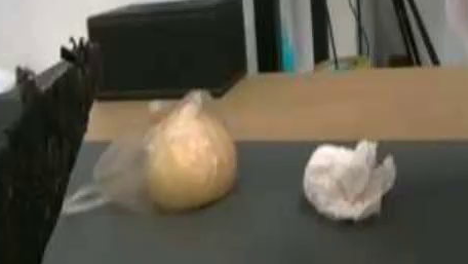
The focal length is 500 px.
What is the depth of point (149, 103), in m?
0.69
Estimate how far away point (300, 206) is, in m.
0.38
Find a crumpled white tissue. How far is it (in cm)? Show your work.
Location: (349, 182)
Endpoints: (303, 180), (395, 180)
Size in the image = 395 - 303 = 92 px
True size ≈ 6.9 cm
Distance from the camera = focal length × true size / size in the image = 500 × 6.9 / 92 = 37.5 cm
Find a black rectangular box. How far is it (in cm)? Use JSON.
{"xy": [169, 45], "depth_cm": 66.9}
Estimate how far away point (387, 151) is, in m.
0.44
